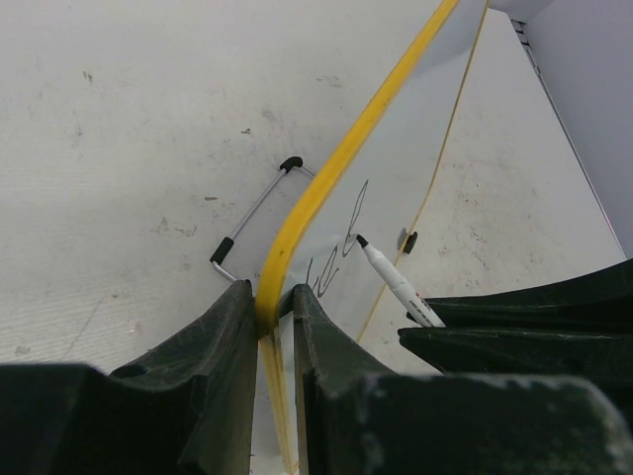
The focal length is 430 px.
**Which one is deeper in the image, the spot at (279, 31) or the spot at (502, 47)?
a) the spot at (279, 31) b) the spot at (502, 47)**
b

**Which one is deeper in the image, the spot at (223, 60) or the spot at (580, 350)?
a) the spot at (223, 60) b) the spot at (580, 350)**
a

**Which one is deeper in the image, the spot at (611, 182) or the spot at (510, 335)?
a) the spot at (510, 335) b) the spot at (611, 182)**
b

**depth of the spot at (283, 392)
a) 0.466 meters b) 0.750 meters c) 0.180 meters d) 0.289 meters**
c

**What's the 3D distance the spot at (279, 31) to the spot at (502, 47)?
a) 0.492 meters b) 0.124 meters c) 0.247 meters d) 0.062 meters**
a

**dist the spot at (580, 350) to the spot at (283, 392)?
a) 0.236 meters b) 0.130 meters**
b

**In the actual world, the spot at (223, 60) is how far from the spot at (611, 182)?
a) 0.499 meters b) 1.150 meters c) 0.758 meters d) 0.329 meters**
c

